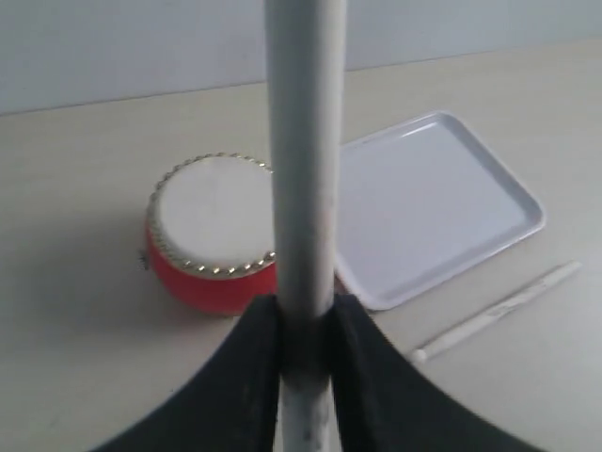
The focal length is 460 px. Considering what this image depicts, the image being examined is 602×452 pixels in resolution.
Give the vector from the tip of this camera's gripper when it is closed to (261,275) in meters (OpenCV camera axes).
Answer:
(-0.031, 0.025, 0.252)

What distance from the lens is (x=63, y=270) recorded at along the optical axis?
0.453 m

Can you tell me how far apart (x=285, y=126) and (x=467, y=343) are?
16.79 inches

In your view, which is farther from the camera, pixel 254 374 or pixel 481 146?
pixel 481 146

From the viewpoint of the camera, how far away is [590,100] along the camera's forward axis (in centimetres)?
65.7

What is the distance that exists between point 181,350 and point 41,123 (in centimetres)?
32.6

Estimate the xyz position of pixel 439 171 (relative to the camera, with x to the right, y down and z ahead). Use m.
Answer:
(0.170, -0.040, 0.559)

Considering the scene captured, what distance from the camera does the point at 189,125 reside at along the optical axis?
56.7cm

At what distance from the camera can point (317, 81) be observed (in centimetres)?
7.7

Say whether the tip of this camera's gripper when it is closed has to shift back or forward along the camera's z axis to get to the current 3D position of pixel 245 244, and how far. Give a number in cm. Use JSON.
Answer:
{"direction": "forward", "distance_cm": 24.5}

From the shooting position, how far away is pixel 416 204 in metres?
0.529

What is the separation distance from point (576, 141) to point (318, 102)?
642 mm

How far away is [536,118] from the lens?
2.056 feet

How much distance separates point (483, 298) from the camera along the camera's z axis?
18.65 inches

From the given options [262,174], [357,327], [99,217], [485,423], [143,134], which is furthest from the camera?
[143,134]

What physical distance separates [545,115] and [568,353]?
0.328 m

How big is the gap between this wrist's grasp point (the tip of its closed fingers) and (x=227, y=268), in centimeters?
24.4

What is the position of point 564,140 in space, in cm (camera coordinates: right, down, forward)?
(34.6, -8.3, 60.8)

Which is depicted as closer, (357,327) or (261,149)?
(357,327)

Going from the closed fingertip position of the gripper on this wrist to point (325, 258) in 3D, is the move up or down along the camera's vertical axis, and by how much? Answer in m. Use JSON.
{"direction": "up", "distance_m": 0.021}

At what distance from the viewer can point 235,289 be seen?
1.223 feet

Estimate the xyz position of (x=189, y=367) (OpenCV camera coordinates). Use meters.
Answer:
(-0.097, 0.144, 0.413)

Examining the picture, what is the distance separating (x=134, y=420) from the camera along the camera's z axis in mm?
387

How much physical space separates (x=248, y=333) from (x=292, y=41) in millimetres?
57

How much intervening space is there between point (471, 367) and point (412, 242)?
135 mm

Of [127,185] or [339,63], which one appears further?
[127,185]

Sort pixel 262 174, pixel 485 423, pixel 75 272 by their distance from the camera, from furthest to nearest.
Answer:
1. pixel 75 272
2. pixel 262 174
3. pixel 485 423
